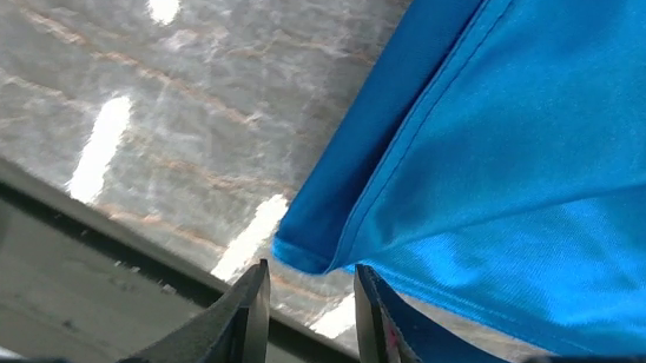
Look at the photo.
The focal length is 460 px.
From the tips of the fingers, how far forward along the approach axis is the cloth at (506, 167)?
Close to 1.4 cm.
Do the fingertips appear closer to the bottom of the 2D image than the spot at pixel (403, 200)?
Yes.
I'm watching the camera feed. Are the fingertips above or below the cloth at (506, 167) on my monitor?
In the frame, the fingertips are below the cloth at (506, 167).
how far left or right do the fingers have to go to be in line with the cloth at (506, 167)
It comes to 5.7 cm right.
